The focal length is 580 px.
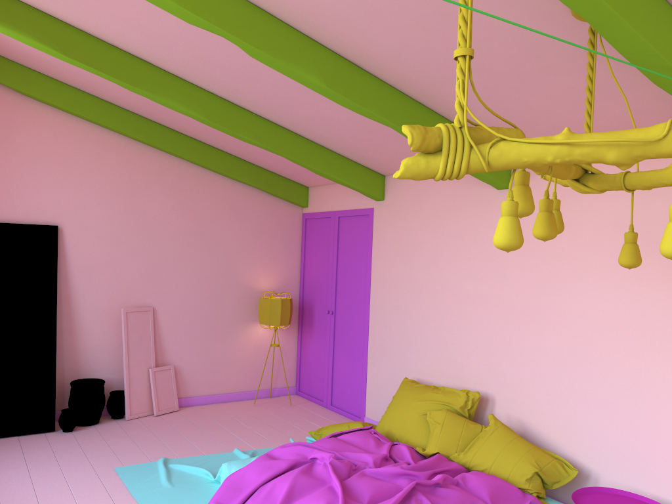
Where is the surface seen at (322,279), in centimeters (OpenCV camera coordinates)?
(-18, 28, 780)

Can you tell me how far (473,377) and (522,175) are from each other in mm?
3627

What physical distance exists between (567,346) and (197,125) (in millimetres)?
4562

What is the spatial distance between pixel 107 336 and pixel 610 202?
5.53 meters

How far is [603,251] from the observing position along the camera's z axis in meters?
4.41

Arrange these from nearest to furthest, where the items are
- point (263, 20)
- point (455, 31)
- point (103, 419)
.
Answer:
point (455, 31)
point (263, 20)
point (103, 419)

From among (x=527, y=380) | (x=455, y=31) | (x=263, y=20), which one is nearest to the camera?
(x=455, y=31)

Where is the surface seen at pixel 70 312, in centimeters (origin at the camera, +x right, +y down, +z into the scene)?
(-303, 62, 664)

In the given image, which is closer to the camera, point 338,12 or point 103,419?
point 338,12

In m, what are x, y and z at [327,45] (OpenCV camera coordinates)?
(-0.06, -1.49, 4.06)

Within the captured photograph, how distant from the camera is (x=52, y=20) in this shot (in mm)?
4778

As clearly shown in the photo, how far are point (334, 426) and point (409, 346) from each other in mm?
1162

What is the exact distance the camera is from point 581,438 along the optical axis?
14.8 ft

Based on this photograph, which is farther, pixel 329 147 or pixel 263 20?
pixel 329 147

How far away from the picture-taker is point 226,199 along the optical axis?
25.0 feet

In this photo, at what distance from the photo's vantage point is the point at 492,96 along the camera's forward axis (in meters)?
4.16

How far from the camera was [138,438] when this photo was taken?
610 cm

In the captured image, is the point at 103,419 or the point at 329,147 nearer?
the point at 329,147

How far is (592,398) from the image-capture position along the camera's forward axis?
14.6 ft

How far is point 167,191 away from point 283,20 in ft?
12.5

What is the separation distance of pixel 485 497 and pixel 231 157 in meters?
5.13

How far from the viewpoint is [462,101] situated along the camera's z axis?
79.5 inches

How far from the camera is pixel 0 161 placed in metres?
6.22
